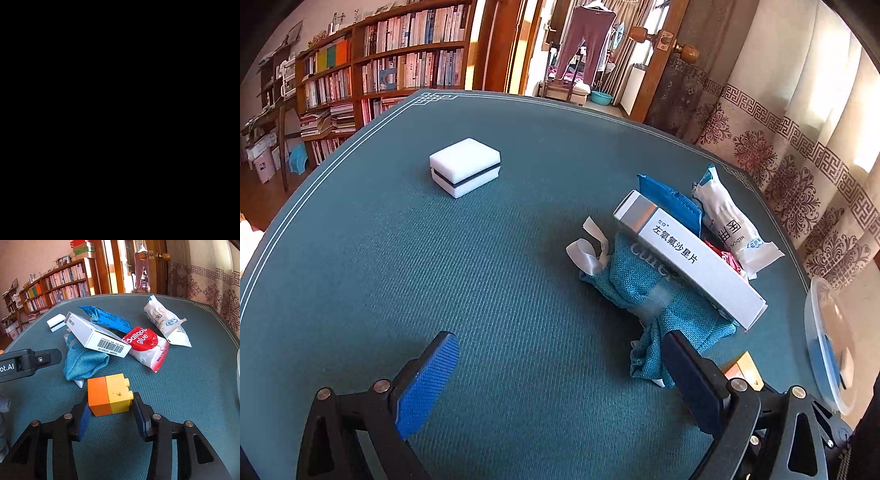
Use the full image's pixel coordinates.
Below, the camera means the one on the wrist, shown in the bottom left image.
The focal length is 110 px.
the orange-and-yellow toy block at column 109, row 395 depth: 10.1 centimeters
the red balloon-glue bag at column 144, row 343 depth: 15.9 centimeters
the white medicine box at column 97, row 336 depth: 10.8 centimeters
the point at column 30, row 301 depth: 139.5 centimeters
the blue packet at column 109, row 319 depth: 17.1 centimeters
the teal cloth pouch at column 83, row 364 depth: 12.9 centimeters
